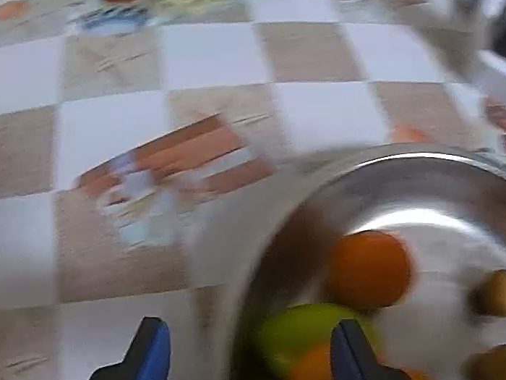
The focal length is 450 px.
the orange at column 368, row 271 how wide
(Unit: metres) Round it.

Approximately 0.04 metres.

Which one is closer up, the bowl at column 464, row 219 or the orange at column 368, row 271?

The orange is closest.

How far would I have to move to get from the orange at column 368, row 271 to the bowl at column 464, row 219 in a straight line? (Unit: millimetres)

86 millimetres

